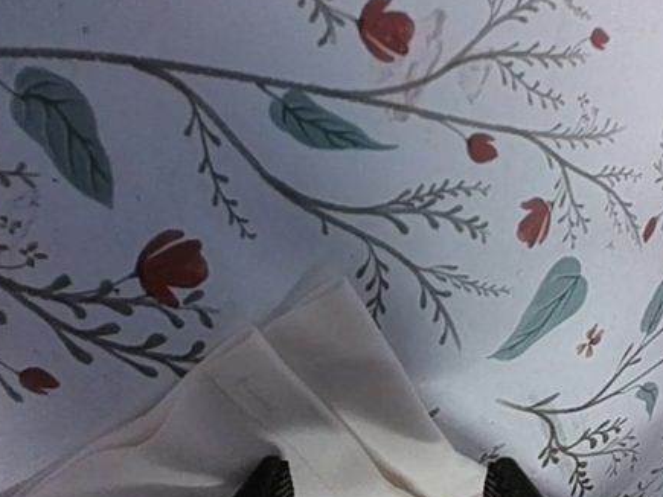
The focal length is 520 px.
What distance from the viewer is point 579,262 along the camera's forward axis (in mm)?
122

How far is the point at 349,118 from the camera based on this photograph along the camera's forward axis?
0.279 feet

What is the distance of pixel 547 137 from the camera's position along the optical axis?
0.344ft

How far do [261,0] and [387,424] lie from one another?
0.085m

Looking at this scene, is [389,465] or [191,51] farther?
[389,465]

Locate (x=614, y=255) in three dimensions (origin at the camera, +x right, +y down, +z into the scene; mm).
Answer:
(77, 3, 128)

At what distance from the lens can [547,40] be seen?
0.098 metres

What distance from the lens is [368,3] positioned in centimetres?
8.0

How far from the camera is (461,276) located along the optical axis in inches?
4.15

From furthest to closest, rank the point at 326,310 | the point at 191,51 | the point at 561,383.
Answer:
the point at 561,383
the point at 326,310
the point at 191,51

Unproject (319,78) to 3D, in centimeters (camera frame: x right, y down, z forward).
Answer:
(-0.2, -2.7, 8.1)

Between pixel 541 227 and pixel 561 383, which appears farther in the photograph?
pixel 561 383

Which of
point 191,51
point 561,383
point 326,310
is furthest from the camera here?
point 561,383

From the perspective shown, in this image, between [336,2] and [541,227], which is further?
[541,227]

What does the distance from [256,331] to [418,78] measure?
2.08 inches

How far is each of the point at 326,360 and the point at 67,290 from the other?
0.157 ft

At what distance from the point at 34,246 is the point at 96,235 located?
1.0cm

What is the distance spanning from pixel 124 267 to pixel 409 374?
0.204 feet

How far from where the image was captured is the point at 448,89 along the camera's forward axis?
0.299ft

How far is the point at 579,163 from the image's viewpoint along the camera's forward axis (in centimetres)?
11.2

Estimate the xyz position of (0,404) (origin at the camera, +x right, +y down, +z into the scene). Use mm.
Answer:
(-56, 27, 74)

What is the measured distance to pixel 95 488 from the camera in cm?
8.4

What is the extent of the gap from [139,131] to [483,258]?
0.073 m
